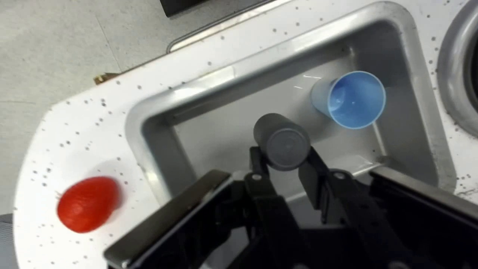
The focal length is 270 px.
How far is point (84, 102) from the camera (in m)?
0.231
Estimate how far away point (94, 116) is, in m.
0.234
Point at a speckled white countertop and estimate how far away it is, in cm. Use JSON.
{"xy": [74, 130], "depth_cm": 23.7}
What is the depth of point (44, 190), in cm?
25.1
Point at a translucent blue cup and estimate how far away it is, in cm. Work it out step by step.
Location: (353, 99)
Edge pixels: (343, 75), (355, 128)
Span in the image = √((355 - 343)² + (128 - 75)²) = 54 px
Real span ≈ 4.8 cm
Distance = focal length × real span / span in the image = 270 × 4.8 / 54 = 24.0 cm
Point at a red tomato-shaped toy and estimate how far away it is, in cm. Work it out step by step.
Location: (89, 203)
Edge pixels: (76, 183), (103, 224)
Span in the image = √((103 - 76)² + (224 - 183)²) = 49 px
Real span ≈ 4.1 cm
Distance = focal length × real span / span in the image = 270 × 4.1 / 49 = 22.6 cm
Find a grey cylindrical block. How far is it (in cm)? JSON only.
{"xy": [283, 143], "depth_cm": 14.9}
